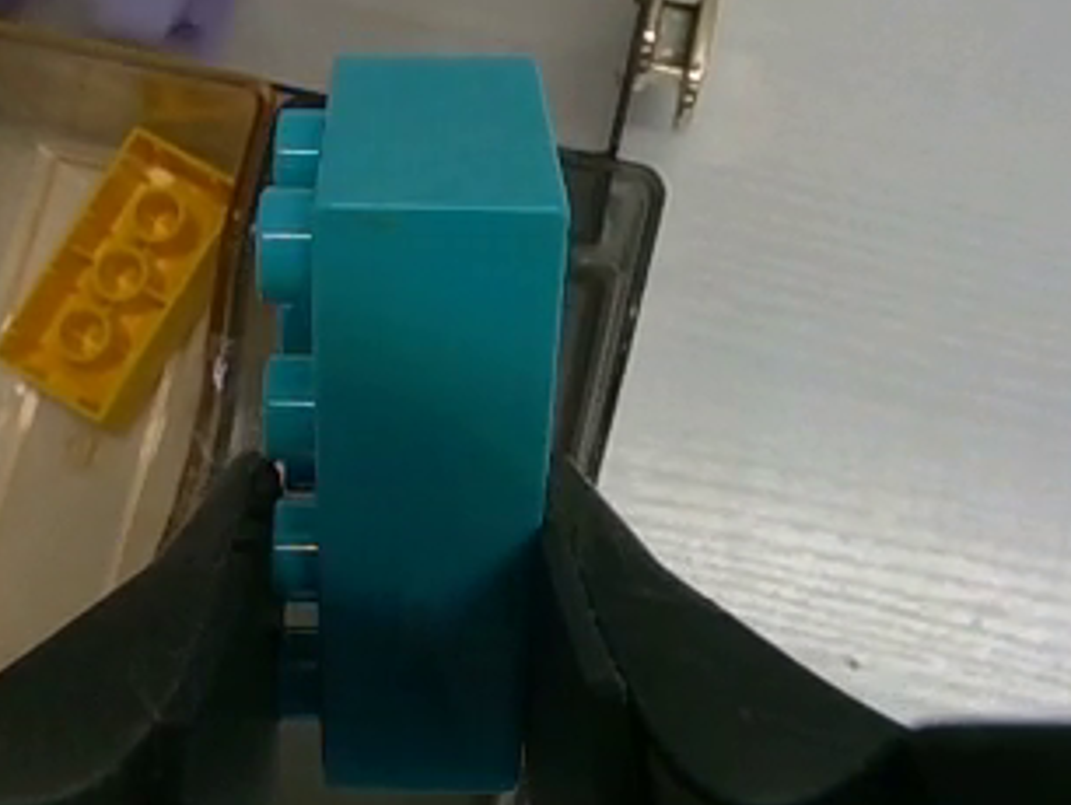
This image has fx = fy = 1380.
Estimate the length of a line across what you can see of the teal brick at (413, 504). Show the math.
Actual size: about 6.7 cm
Opposite edges: (413, 61), (413, 785)
Size in pixels = 785 - 61 = 724 px
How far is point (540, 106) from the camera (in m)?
0.12
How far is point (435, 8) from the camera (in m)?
0.35
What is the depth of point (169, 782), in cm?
7.0
